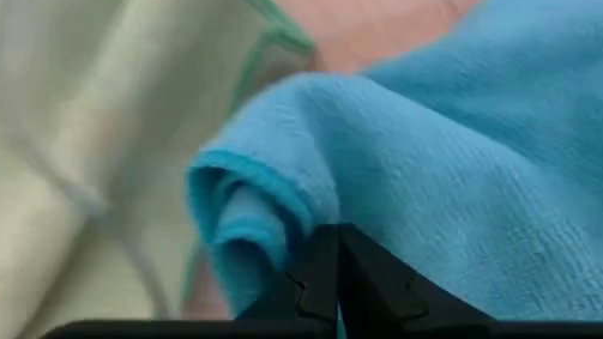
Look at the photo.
Query: Could you estimate how far point column 408, row 129 is from the camera?
(A) 10.4 cm
(B) 6.7 cm
Result: A
Query: What's the spatial distance between point column 560, row 289 and the blue towel at column 270, row 215?
(A) 4.3 cm
(B) 7.5 cm
Result: B
Query: distance from camera to point column 233, row 258?
(A) 6.1 cm
(B) 9.1 cm
Result: B
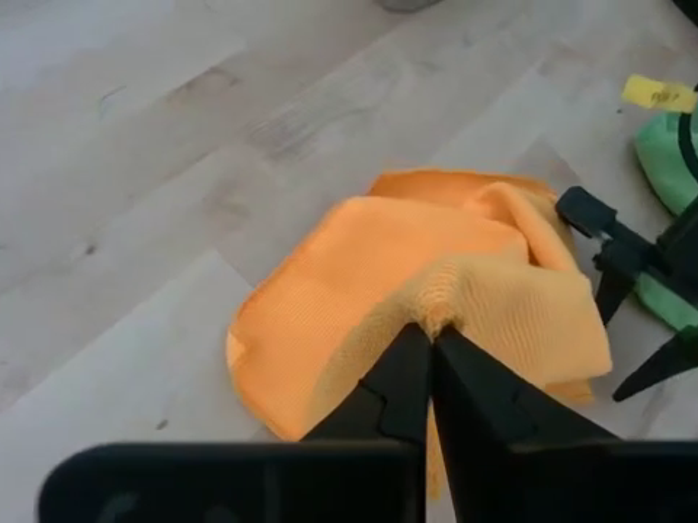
Query: Could you estimate how far point column 58, row 169 is from the camera?
(A) 27.0 cm
(B) 14.1 cm
(C) 51.9 cm
(D) 7.3 cm
Result: A
Query: What's the spatial distance between point column 439, row 156 and point column 61, row 195?
(A) 45.0 cm
(B) 23.5 cm
Result: B
Query: distance from camera to point column 61, row 195?
(A) 49.0 cm
(B) 7.9 cm
(C) 14.5 cm
(D) 26.6 cm
Result: D
